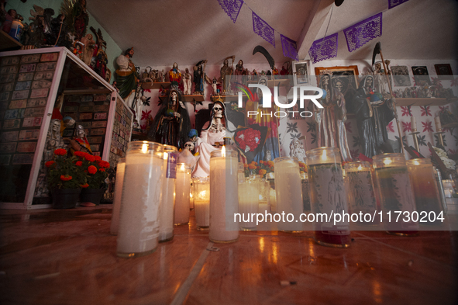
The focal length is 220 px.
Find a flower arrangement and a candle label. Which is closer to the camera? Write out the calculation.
Flower arrangement: at (64, 171), depth ≈ 100.5 cm
Candle label: at (328, 195), depth ≈ 39.7 cm
Comparison: 39.7 < 100.5
Closer: candle label
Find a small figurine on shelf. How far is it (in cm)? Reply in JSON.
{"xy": [174, 76], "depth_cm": 202.2}
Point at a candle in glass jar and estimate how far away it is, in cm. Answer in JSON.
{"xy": [140, 199], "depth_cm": 35.6}
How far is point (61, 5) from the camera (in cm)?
136.4
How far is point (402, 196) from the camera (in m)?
0.443
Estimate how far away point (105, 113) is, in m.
1.520
